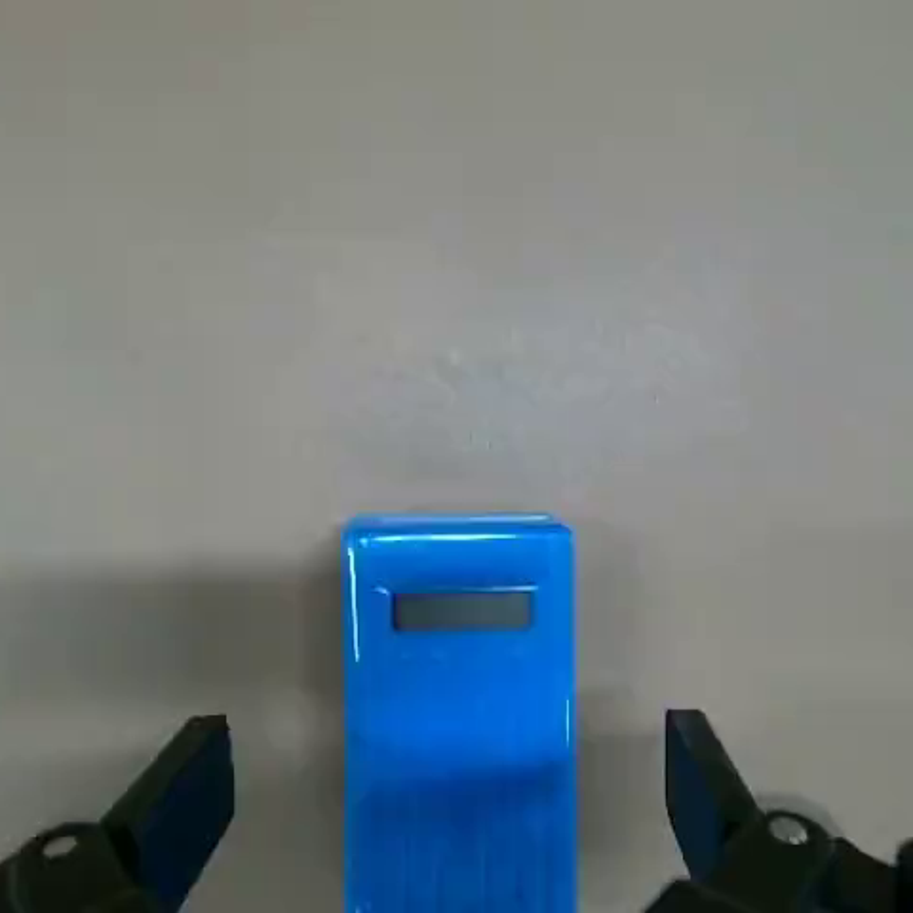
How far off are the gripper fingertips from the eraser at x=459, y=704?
That's about 0.4 cm.
